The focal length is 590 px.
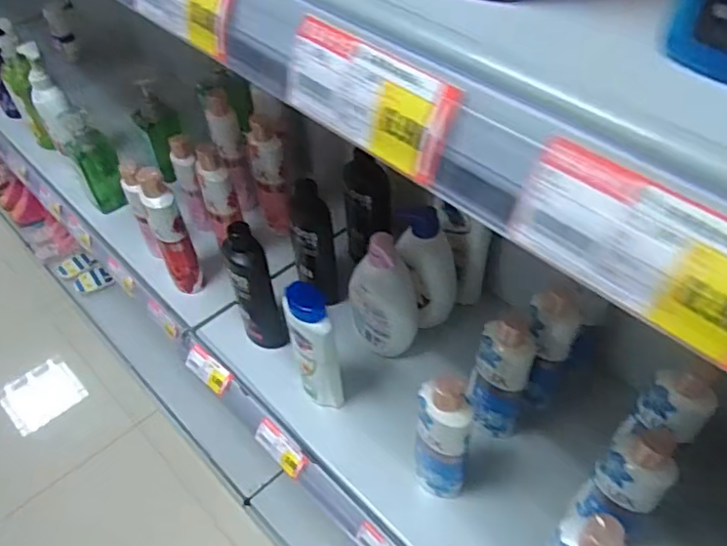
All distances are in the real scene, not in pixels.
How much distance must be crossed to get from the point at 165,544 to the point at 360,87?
168.3 centimetres

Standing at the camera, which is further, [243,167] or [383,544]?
[243,167]

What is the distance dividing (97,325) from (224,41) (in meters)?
1.667

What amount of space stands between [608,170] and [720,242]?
0.134 ft

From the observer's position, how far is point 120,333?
1715 mm

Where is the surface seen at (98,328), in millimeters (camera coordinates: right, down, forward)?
(-799, 172, 1788)

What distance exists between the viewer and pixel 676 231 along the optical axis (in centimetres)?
18.4

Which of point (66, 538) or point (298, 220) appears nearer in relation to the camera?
point (298, 220)

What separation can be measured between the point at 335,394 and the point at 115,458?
1198mm

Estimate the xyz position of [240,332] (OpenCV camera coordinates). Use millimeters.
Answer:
(-192, 95, 924)

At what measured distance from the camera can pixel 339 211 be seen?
38.39 inches

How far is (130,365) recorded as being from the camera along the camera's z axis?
170.6 centimetres

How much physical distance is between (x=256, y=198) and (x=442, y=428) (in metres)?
0.604

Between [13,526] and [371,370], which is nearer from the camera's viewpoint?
[371,370]

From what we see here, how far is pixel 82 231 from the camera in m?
1.107

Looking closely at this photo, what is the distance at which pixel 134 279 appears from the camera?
3.280 ft

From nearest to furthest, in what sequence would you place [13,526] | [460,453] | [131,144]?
[460,453] → [131,144] → [13,526]

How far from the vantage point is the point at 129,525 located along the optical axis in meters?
1.626

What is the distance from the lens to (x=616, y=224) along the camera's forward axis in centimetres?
19.5

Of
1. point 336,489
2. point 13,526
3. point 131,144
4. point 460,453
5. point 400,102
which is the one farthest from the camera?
point 13,526

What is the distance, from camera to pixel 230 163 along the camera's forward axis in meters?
1.027

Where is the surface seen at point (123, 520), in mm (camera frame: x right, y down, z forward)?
(-680, 700, 1628)
